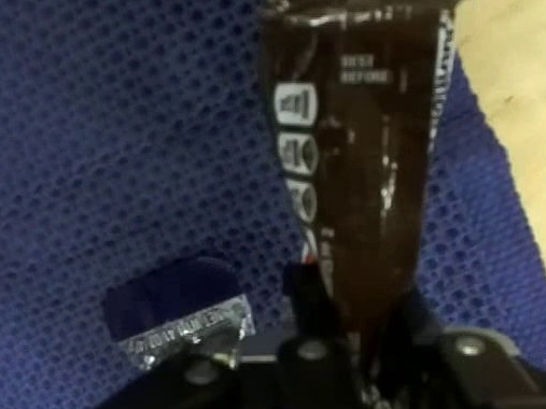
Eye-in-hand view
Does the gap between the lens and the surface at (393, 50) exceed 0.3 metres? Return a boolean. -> False
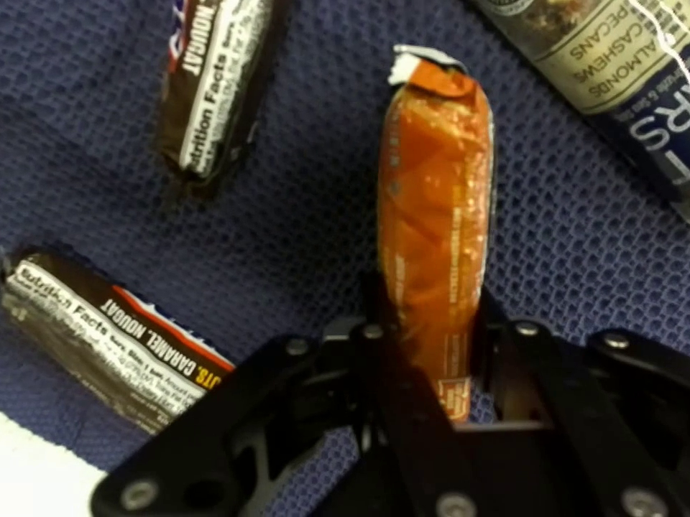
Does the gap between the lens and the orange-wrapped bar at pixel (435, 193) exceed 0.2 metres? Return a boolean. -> False
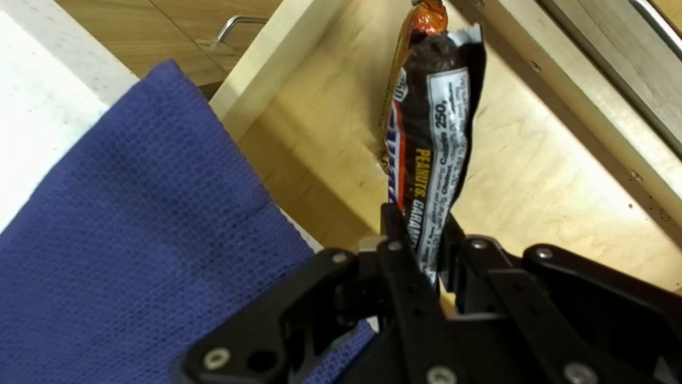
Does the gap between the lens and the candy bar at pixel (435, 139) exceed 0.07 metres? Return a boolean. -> True
